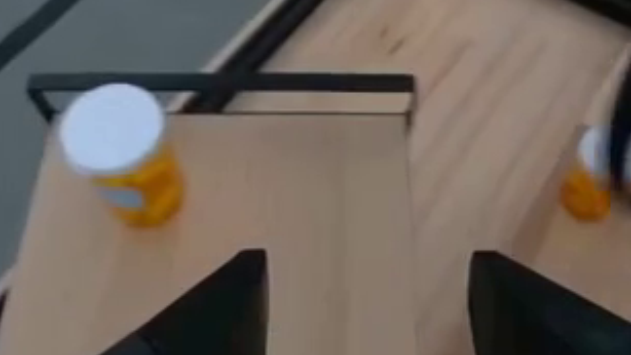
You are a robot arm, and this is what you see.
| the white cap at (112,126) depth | 0.286 m |
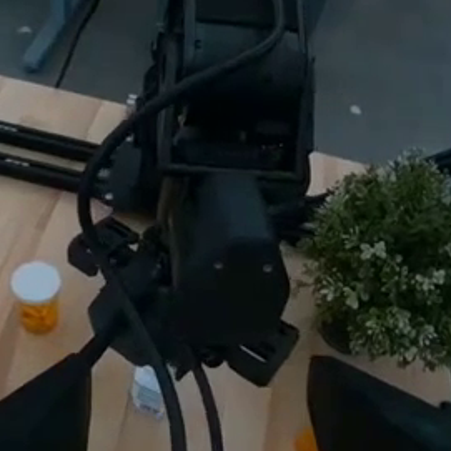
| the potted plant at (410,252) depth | 0.443 m |
